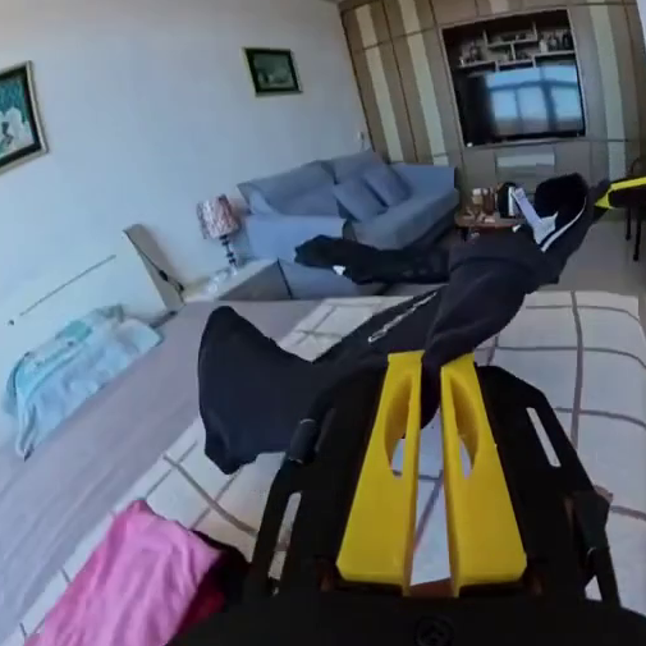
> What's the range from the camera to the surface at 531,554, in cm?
5 centimeters, roughly.
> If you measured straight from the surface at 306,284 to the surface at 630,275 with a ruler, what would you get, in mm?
~2292 millimeters
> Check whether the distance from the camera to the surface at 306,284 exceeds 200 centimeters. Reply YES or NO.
YES
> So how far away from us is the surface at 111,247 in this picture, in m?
The depth is 2.06 meters.
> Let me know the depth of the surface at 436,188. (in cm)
It's roughly 350 centimeters from the lens.
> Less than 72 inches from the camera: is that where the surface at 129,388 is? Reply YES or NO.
YES
